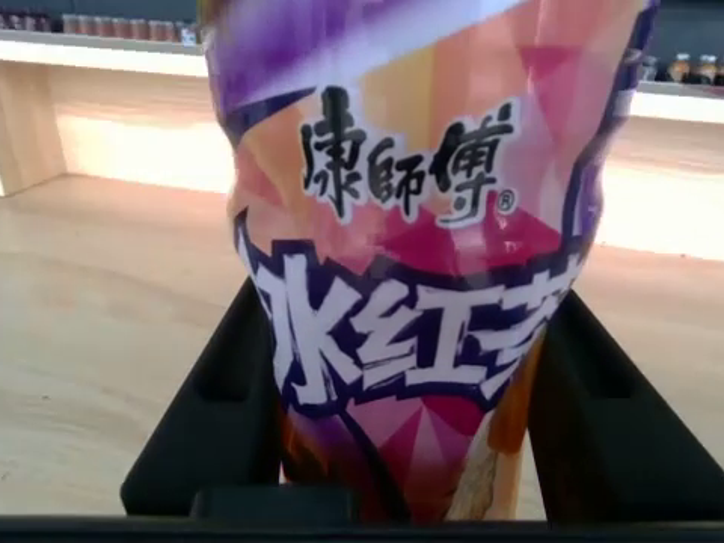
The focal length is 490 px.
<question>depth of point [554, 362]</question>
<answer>8.8 cm</answer>
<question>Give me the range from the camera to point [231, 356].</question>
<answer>9.0 cm</answer>
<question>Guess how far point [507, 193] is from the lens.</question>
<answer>6.0 cm</answer>
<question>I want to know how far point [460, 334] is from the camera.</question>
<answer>6.8 cm</answer>
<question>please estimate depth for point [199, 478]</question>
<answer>6.8 cm</answer>
